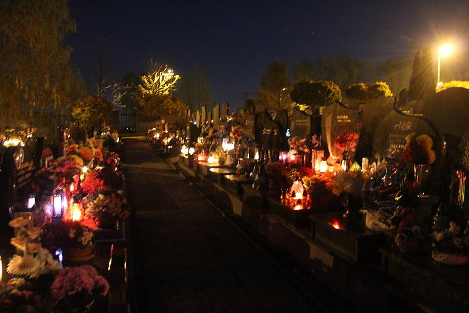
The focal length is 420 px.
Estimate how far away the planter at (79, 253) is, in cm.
460.5
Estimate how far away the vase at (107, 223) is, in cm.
611.3
